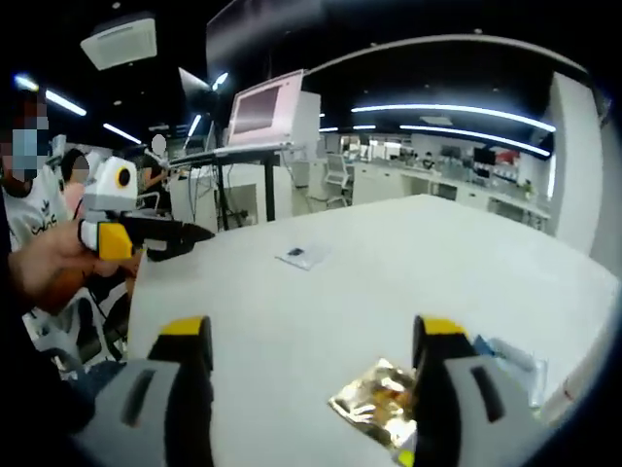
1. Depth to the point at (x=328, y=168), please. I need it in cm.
343.9 cm
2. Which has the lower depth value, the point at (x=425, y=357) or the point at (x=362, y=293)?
The point at (x=425, y=357)
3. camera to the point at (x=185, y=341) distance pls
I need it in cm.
6.9 cm
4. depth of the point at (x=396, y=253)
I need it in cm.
33.5 cm
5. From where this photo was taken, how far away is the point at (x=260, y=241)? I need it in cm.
37.4 cm
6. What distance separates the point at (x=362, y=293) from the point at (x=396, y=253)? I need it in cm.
13.6 cm
